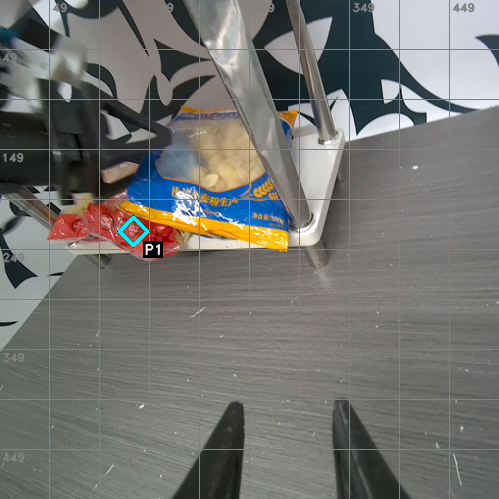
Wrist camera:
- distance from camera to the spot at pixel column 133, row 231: 0.36 m
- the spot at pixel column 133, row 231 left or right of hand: left
